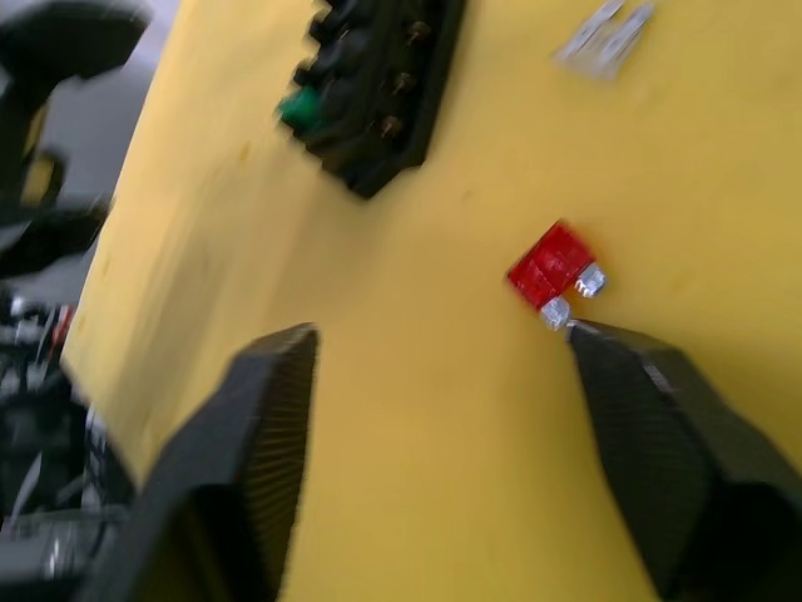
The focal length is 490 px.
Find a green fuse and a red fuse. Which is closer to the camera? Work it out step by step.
Green fuse: pixel (298, 109), depth ≈ 16.2 cm
Red fuse: pixel (560, 262), depth ≈ 10.5 cm
Comparison: 10.5 < 16.2
Closer: red fuse
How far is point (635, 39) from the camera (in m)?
0.108
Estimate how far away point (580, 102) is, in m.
0.114
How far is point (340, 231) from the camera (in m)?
0.177
